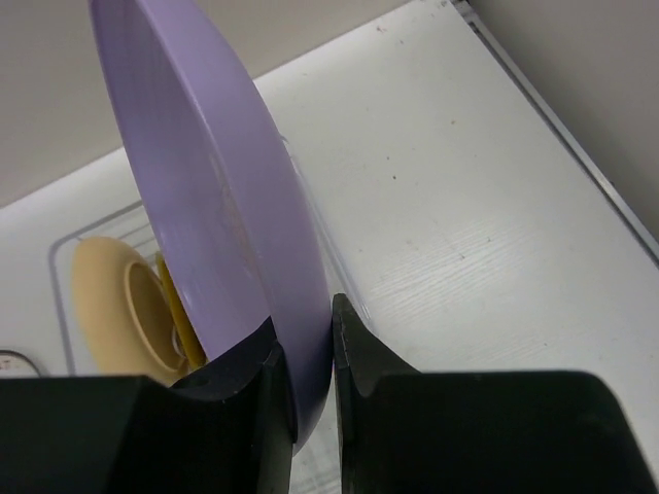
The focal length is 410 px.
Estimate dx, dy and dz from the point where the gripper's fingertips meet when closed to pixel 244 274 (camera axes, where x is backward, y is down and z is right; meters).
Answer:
(-0.080, -0.005, -0.044)

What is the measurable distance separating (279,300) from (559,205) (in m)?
0.482

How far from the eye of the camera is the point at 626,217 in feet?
1.516

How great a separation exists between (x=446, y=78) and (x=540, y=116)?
0.436 ft

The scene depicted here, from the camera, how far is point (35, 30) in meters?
0.437

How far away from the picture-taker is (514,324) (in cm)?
45.0

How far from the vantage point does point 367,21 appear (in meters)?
0.605

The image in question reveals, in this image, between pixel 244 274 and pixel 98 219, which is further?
pixel 98 219

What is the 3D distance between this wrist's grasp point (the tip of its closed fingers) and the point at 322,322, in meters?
0.043

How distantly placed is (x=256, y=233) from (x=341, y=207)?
44.4cm

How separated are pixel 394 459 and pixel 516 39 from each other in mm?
665

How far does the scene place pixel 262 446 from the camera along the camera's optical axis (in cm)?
6.7

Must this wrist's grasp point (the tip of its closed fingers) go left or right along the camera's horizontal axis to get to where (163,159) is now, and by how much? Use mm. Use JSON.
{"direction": "left", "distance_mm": 89}

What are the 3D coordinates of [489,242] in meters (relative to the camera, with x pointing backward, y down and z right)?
(-0.481, -0.009, 0.187)

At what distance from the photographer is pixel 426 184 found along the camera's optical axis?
0.516 meters

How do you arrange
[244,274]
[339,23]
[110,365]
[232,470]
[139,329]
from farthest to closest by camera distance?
[339,23], [139,329], [110,365], [244,274], [232,470]

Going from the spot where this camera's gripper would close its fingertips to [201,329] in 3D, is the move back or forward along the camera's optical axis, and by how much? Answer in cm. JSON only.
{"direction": "forward", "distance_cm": 8.8}

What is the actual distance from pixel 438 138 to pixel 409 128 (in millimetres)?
41

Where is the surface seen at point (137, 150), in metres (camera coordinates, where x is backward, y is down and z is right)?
(-0.227, -0.056, -0.109)

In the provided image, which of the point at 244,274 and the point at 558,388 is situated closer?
the point at 558,388

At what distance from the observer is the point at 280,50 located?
587 mm

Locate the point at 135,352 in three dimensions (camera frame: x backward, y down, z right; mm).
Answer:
(-338, 86, -164)

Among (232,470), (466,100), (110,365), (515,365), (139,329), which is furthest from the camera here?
(466,100)

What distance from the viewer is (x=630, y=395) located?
0.410m

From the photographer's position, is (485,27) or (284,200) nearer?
(284,200)

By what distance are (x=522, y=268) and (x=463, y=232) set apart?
0.254 feet

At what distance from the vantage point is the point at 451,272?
1.572 ft
